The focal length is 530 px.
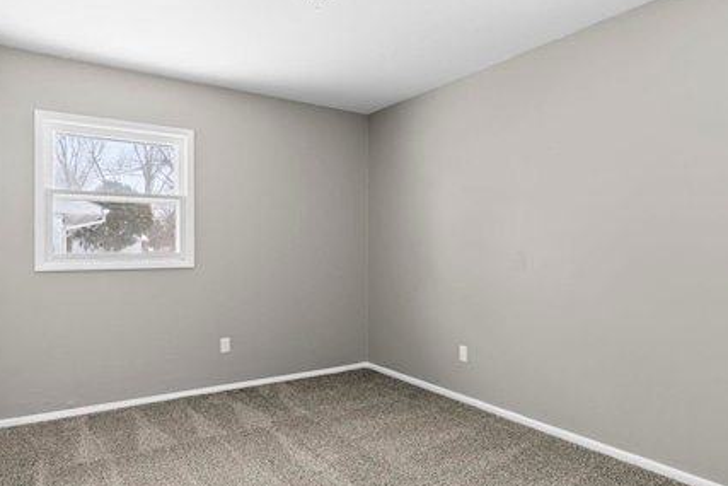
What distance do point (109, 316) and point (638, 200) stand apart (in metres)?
3.43

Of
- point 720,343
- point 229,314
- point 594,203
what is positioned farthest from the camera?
point 229,314

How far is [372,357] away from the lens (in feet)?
16.2

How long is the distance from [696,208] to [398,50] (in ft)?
6.43

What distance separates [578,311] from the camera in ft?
10.2

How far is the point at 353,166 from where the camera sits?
489 centimetres

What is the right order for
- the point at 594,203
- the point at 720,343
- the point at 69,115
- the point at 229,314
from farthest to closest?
the point at 229,314 → the point at 69,115 → the point at 594,203 → the point at 720,343

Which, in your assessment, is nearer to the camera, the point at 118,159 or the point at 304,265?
the point at 118,159

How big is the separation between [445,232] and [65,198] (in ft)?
8.89

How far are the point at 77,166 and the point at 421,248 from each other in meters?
2.60

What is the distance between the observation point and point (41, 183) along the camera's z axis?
11.5 feet

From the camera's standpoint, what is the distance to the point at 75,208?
3689mm

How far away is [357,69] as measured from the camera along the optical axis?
376 cm

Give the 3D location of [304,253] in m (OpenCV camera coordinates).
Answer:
(-0.52, 0.09, 4.63)

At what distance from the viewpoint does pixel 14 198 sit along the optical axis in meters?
3.41

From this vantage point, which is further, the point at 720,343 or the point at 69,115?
the point at 69,115

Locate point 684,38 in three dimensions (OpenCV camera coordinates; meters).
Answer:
(1.56, -0.99, 2.57)

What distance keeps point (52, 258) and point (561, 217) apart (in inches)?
130

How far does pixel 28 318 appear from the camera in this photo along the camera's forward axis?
3.45 metres

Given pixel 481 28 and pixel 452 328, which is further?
pixel 452 328

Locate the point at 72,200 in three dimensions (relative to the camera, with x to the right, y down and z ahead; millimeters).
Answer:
(-2000, -293, 3674)

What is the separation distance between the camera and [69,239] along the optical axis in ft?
12.0

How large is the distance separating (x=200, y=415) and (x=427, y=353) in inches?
69.9
